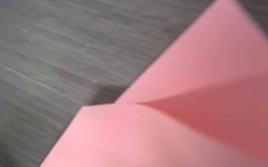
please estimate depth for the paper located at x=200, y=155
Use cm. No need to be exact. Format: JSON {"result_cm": 7}
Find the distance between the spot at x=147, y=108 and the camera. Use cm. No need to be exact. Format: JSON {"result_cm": 8}
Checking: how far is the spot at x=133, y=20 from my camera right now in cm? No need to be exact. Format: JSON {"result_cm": 7}
